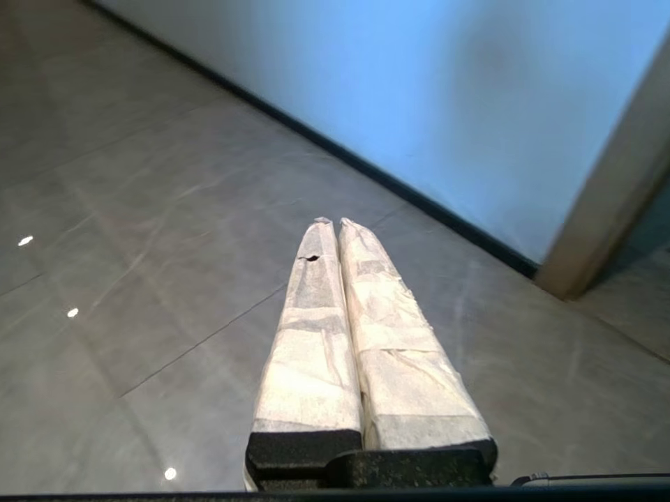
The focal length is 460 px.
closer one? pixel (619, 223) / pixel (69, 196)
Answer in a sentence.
Checking pixel (619, 223) against pixel (69, 196), the one with less depth is pixel (619, 223).

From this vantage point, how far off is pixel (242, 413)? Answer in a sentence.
The z-distance from the camera to pixel (242, 413) is 782 mm.

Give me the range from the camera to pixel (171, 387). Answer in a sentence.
Pixel (171, 387) sits 810 mm from the camera.

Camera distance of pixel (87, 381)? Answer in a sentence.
The picture puts pixel (87, 381) at a depth of 809 mm.

